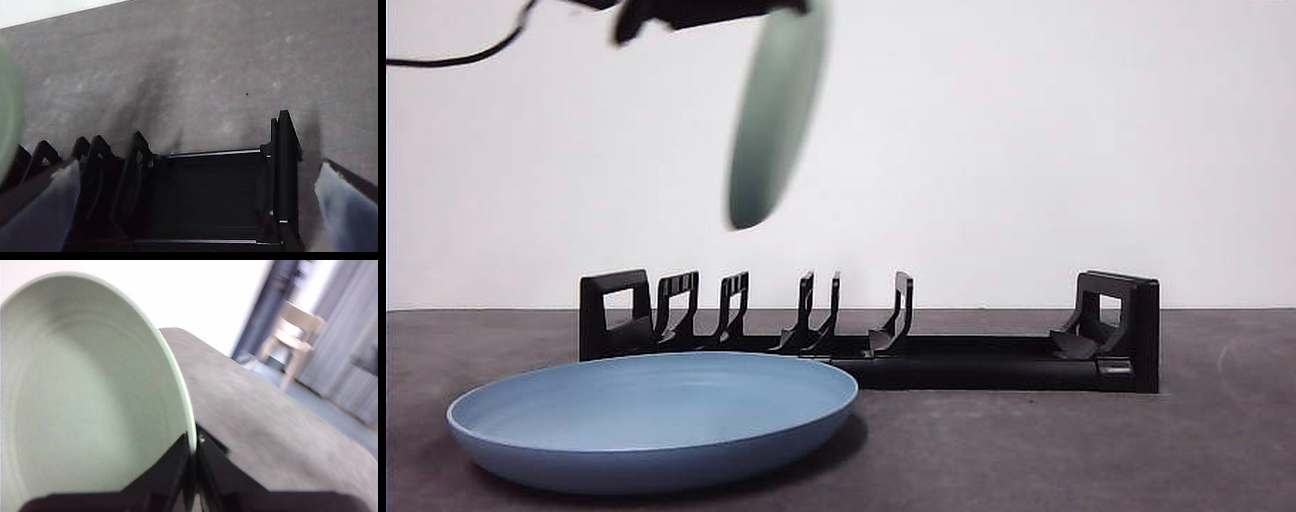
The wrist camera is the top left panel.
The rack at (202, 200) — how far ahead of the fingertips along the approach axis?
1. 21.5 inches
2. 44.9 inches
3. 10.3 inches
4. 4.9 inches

3

